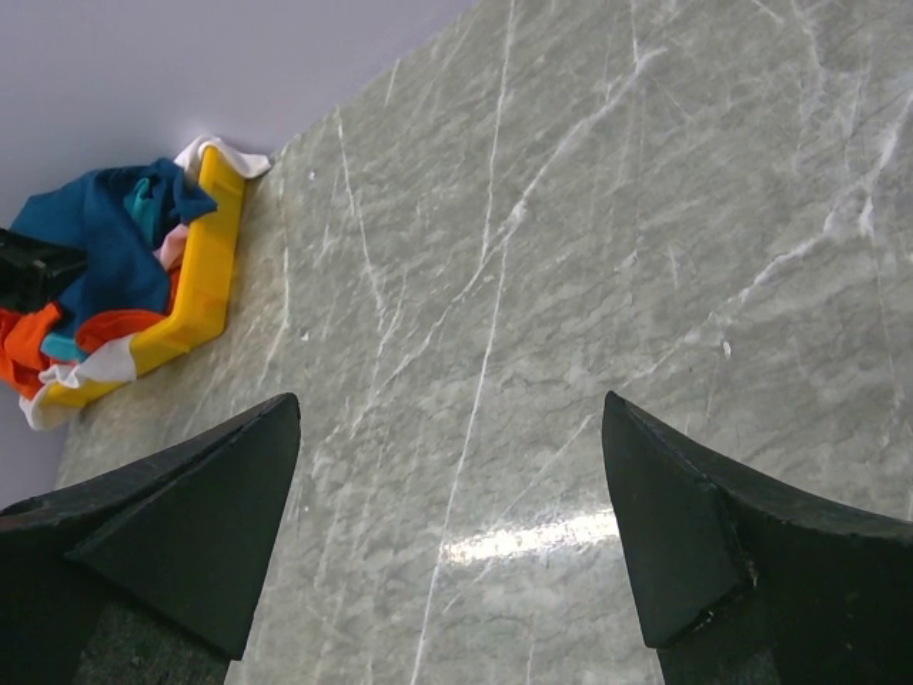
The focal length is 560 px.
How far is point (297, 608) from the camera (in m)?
0.413
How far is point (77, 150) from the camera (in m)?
0.682
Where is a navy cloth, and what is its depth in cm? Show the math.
Pixel: (83, 214)
Edge pixels: (94, 171), (152, 310)
Apparent span = √((152 - 94)² + (310 - 171)²) = 151 px
Actual span ≈ 17.3 cm
Depth = focal length · actual span / apparent span = 560 · 17.3 / 151 = 64.2 cm
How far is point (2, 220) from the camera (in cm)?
78.2
